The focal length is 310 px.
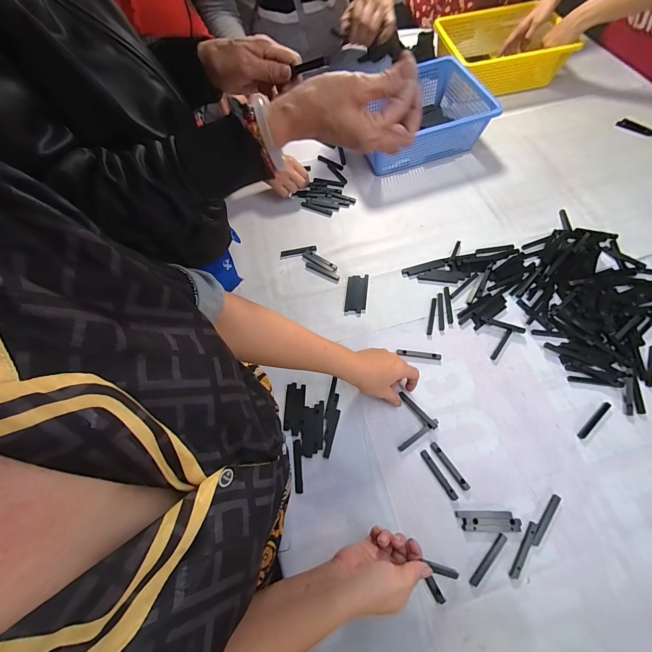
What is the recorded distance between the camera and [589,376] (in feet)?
1.663

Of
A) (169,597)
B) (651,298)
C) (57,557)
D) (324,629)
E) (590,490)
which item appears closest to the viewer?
(57,557)

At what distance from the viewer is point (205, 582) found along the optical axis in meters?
0.194

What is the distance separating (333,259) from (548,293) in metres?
0.411

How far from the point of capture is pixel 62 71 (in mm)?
255

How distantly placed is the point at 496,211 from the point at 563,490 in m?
0.552

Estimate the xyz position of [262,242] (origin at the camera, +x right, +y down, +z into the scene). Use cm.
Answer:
(-13.8, -18.1, 66.8)

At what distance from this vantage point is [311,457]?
0.485 m

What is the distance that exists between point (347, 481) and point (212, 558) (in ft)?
0.979

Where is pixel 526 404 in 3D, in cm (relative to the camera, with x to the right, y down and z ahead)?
(32.7, 12.8, 50.0)

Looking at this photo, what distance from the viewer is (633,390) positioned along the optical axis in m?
0.490

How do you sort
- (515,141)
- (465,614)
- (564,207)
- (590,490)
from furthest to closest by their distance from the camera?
(515,141) → (564,207) → (590,490) → (465,614)

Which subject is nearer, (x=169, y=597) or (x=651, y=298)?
(x=169, y=597)

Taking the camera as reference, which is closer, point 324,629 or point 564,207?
point 324,629

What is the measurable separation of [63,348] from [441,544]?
496 mm

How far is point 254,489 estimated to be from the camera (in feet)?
0.813

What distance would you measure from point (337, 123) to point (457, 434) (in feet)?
1.505

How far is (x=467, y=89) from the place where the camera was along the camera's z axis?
0.810 meters

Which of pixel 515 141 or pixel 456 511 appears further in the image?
pixel 515 141

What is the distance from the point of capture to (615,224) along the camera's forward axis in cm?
64.9

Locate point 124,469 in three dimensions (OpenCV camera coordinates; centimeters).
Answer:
(-12.3, 8.8, 18.7)

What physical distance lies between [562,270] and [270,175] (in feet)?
1.896

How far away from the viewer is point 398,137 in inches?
11.88
